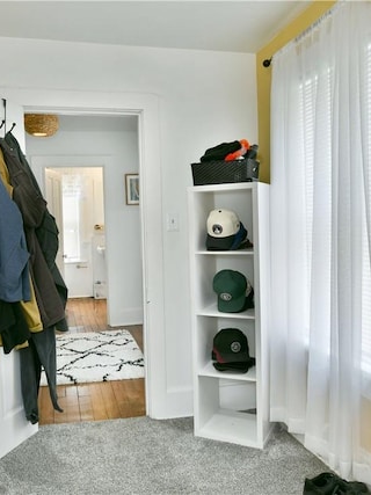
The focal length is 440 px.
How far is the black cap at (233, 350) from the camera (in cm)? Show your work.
Edge pixels: (233, 328), (233, 371)
True size ≈ 25.5 cm
Apparent size = 371 − 328 = 43 px
Depth = focal length × true size / apparent size = 440 × 25.5 / 43 = 260.9 cm
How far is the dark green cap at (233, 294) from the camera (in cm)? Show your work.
Edge pixels: (232, 269), (232, 313)
True size ≈ 25.1 cm
Apparent size = 313 − 269 = 44 px
Depth = focal length × true size / apparent size = 440 × 25.1 / 44 = 251.0 cm
